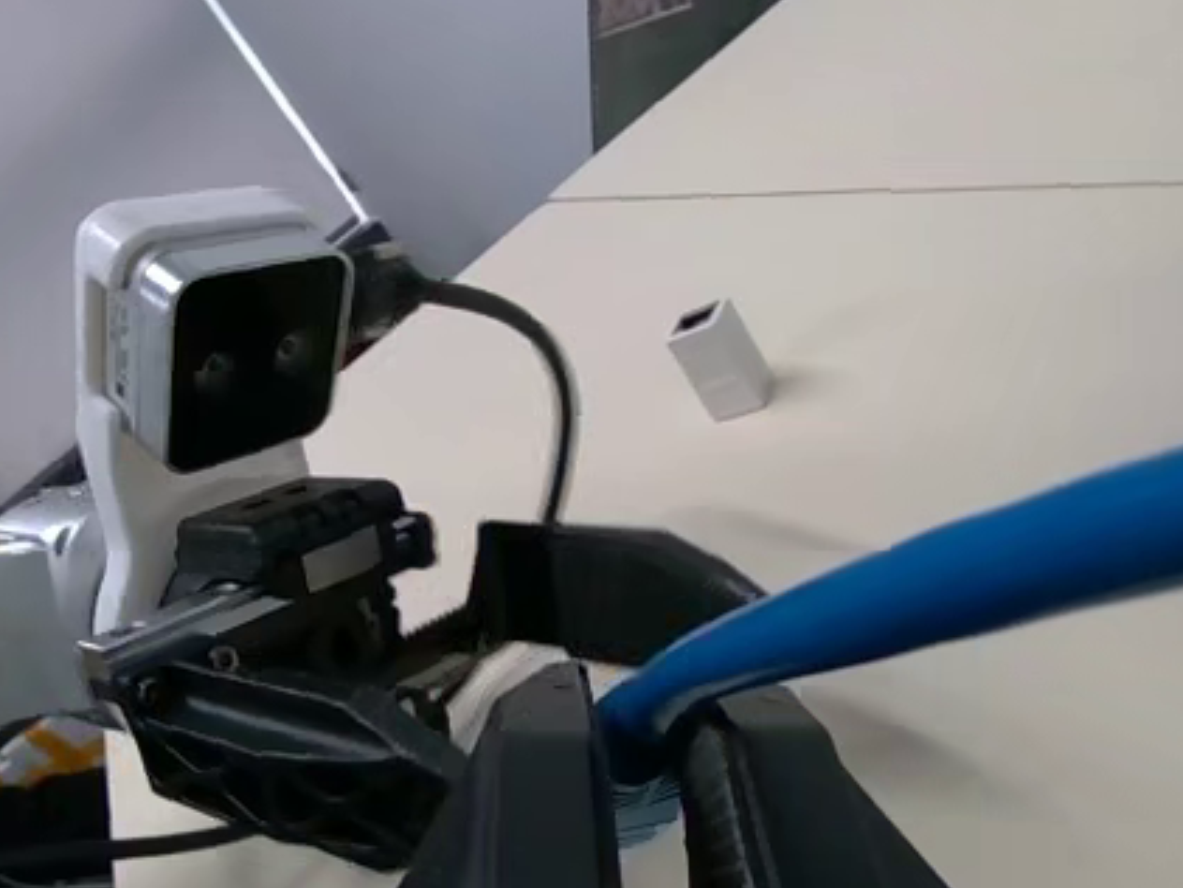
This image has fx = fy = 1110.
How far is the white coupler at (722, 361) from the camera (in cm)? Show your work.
Actual span ≈ 2.3 cm
Edge pixels: (690, 381), (755, 342)
Span in the image = √((755 − 690)² + (381 − 342)²) = 76 px
Distance from the camera = focal length × actual span / span in the image = 1110 × 2.3 / 76 = 33.6 cm
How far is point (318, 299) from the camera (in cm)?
20.6
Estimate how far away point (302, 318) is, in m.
0.20
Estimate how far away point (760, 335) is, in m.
0.38
